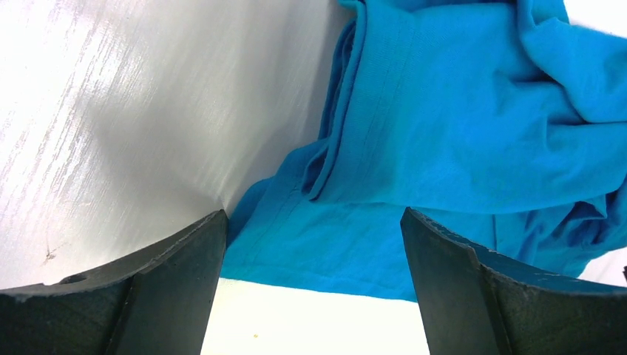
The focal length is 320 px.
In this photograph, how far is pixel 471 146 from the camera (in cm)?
20.3

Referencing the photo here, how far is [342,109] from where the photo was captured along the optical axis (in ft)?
0.461

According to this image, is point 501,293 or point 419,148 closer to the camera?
point 501,293

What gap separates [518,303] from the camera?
64mm

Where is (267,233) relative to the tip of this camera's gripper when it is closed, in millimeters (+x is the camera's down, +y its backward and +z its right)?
(10, -16, -24)

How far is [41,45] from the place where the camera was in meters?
0.101

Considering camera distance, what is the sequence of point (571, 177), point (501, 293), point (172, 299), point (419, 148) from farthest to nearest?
1. point (571, 177)
2. point (419, 148)
3. point (172, 299)
4. point (501, 293)

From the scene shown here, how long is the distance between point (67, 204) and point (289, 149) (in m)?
0.091

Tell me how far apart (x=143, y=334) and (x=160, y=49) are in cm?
9.4

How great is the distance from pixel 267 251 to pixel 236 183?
0.046 metres

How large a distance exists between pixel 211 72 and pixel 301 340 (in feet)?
0.576

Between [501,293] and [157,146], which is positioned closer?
[501,293]

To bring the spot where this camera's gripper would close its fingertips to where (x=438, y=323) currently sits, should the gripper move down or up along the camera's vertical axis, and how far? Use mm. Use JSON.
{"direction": "down", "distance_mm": 30}

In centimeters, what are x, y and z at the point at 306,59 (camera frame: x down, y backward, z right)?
(-5.3, -14.0, -0.5)

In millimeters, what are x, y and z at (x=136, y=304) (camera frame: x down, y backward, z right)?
(29, -74, -43)

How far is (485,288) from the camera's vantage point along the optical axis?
76mm

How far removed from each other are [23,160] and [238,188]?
0.077 meters

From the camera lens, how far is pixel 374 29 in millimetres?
134

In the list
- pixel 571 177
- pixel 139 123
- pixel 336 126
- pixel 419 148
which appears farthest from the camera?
pixel 571 177

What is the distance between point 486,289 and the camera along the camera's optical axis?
0.076 metres

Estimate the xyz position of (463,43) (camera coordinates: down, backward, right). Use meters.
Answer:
(-0.072, -0.167, 0.076)

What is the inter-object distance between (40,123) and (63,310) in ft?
0.284

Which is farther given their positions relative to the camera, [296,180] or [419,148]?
[419,148]

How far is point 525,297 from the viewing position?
0.204 feet

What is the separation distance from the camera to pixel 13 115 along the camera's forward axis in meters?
0.105

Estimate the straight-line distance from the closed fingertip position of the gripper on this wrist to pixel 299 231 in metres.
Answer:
0.030

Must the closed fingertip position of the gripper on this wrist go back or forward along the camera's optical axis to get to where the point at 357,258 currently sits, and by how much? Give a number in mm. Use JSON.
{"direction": "forward", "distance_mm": 56}
